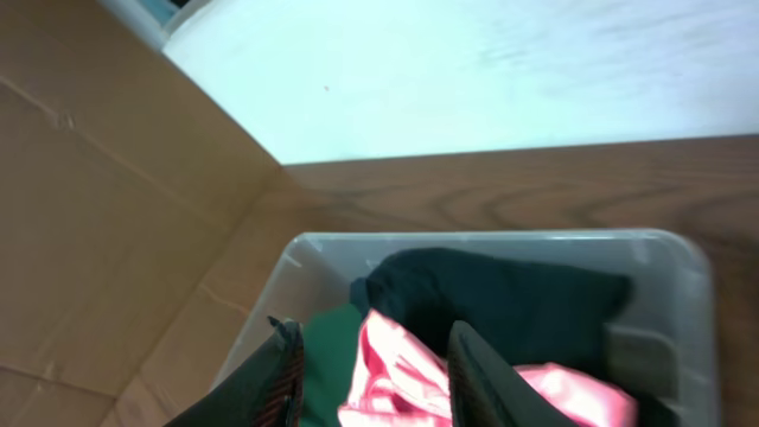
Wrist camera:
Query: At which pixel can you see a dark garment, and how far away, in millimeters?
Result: column 498, row 295, 279 millimetres
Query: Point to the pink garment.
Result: column 391, row 363
